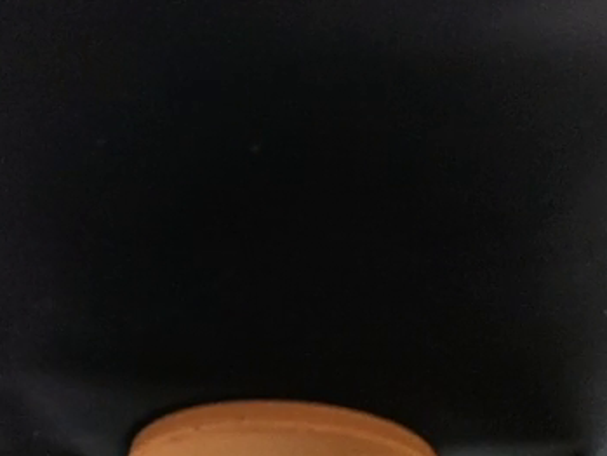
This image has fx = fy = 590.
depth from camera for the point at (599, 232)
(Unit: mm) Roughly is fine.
53
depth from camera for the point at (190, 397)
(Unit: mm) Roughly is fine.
74
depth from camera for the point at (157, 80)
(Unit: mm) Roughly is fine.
45
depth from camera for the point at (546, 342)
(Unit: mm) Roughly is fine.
64
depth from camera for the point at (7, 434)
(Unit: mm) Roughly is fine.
86
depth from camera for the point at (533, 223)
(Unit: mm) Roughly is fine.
53
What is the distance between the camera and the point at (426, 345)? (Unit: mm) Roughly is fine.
65
